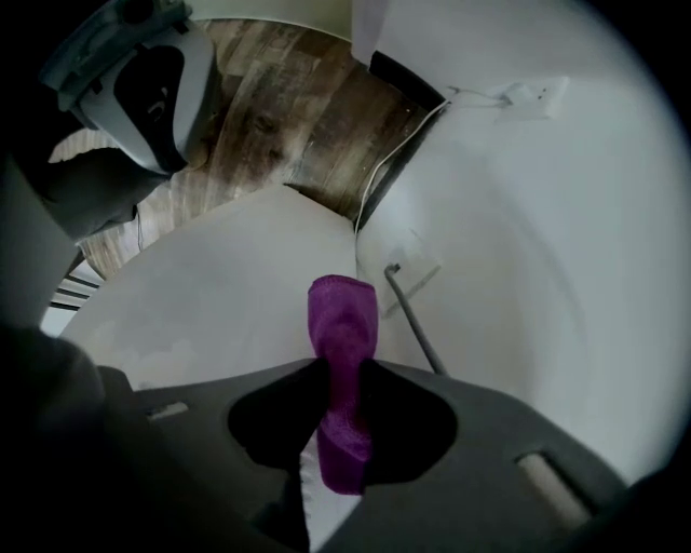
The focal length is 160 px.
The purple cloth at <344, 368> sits 96 millimeters from the camera.
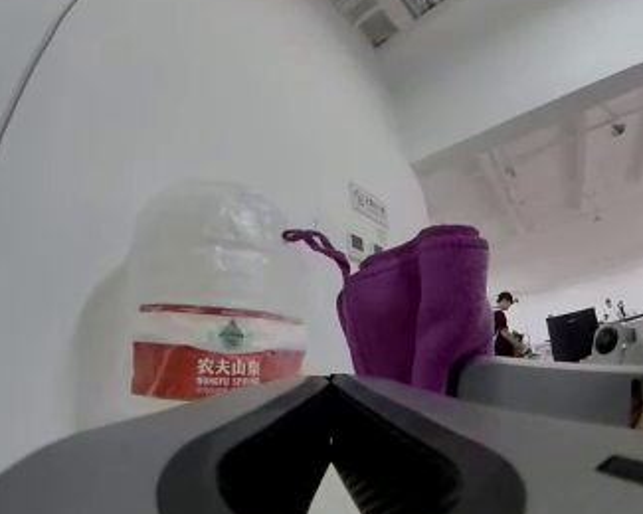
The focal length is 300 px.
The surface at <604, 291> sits 4142 millimeters from the camera.
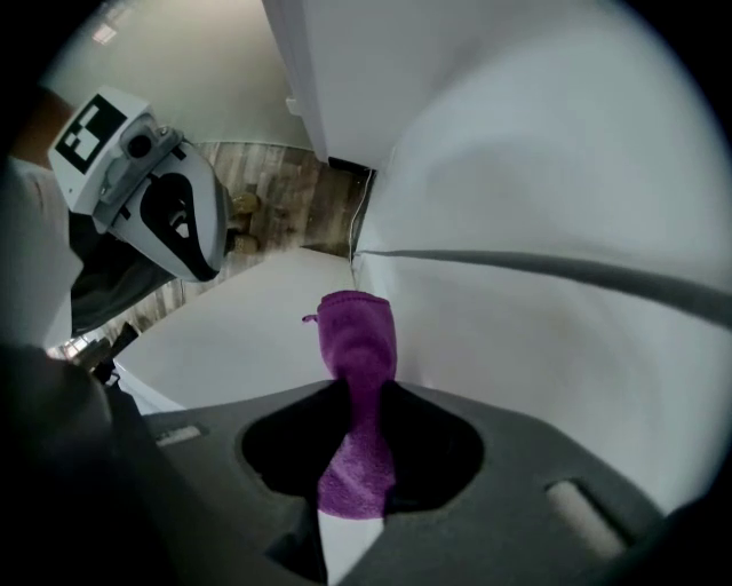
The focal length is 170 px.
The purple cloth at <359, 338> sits 111 millimeters from the camera.
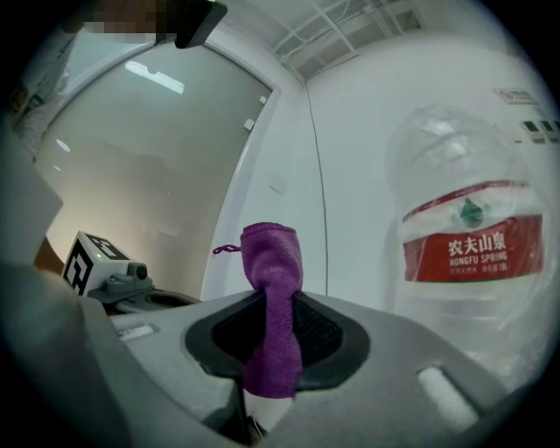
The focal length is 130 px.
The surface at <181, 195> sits 412 millimeters from the camera.
